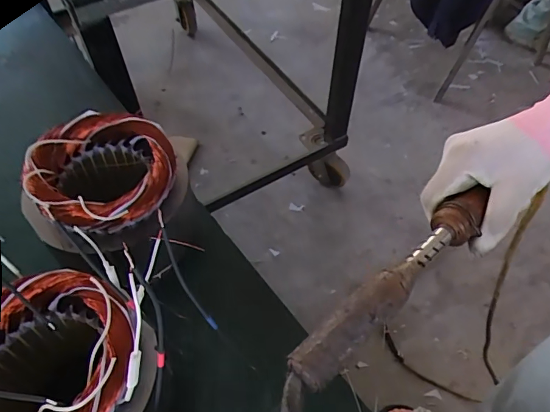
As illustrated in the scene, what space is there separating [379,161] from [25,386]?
4.232ft

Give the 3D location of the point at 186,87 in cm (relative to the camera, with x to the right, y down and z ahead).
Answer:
(-30.0, -40.3, 151.6)

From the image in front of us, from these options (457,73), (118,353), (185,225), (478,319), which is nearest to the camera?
(118,353)

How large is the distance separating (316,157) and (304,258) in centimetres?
29.6

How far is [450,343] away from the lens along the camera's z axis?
1151 mm

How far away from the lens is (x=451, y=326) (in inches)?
46.07

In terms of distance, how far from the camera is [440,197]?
0.346 m

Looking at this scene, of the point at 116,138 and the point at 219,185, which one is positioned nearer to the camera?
the point at 116,138

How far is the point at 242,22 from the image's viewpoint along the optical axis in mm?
1713

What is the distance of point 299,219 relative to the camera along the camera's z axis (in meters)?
1.354

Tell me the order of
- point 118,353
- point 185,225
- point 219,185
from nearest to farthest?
point 118,353 < point 185,225 < point 219,185

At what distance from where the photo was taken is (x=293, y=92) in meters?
1.296

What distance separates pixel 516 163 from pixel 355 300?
16.1 cm

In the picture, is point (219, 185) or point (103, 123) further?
point (219, 185)

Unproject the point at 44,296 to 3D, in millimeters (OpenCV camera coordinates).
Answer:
(-172, 68, 333)

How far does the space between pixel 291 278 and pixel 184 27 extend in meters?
0.918

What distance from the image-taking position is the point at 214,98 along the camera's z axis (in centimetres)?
154.3

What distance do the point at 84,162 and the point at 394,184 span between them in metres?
1.185

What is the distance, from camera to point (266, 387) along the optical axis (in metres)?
0.390

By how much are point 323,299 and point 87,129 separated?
93.2 centimetres

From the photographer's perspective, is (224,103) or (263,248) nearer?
(263,248)

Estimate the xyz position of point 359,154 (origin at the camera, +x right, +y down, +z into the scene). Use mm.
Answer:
(279, -171, 1472)

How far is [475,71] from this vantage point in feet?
5.766
